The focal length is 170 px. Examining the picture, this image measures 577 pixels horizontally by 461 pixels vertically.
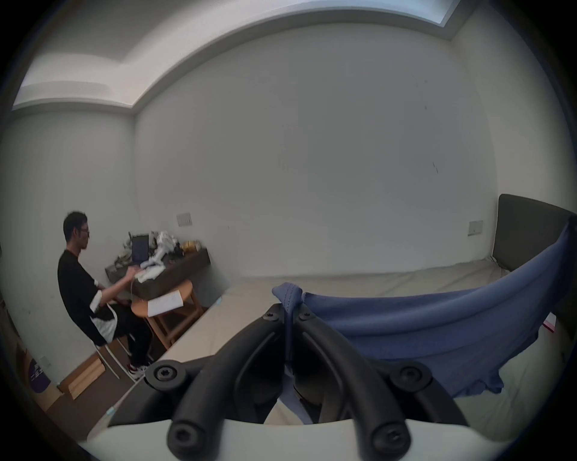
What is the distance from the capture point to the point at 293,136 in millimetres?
888

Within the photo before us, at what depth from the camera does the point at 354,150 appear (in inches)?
32.65

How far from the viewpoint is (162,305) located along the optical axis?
696 millimetres

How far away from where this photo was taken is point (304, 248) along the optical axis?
3.428 ft

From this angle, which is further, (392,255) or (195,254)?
(195,254)

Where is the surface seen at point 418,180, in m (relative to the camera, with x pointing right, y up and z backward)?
(0.745, 0.291, -0.772)

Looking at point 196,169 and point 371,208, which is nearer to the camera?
point 371,208

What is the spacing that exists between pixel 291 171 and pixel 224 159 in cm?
46.7

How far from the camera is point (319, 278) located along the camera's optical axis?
3.392 ft

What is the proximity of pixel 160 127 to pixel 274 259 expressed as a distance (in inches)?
61.71

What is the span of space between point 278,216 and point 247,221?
0.727 ft

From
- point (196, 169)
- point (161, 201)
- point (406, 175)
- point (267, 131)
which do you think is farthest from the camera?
point (161, 201)

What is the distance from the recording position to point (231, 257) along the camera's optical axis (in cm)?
120.5

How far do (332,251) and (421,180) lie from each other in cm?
69.6

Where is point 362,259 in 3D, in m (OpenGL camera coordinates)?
(0.448, -0.172, -0.971)

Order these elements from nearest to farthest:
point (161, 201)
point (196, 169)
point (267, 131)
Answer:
point (267, 131) < point (196, 169) < point (161, 201)

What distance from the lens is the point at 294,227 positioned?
3.366 ft

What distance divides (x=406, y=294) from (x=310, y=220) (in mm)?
685

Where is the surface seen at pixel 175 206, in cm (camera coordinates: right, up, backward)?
(-94.6, 20.7, -122.0)

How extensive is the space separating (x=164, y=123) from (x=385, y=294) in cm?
210.0

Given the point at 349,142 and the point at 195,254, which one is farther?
the point at 195,254

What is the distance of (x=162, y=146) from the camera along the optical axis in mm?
1112

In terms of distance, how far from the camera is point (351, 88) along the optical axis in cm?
72.2
